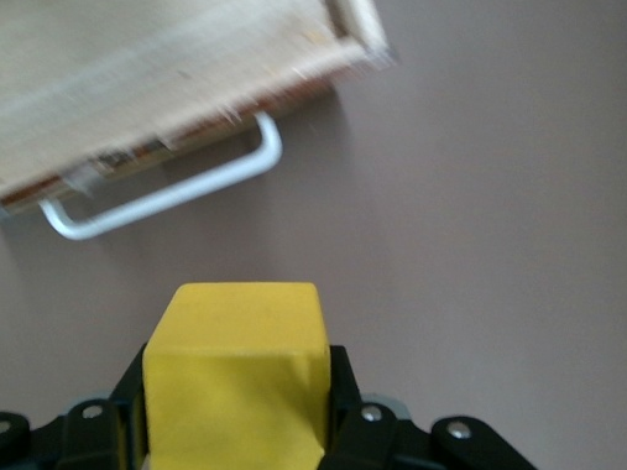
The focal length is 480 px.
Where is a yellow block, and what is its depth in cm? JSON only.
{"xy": [235, 355], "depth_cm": 12.6}
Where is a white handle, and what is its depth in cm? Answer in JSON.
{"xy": [264, 158], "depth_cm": 31.0}
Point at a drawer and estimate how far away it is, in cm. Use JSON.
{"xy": [68, 40], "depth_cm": 33.6}
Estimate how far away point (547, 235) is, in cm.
45.6
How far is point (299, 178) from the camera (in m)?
0.461
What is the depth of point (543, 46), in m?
0.434
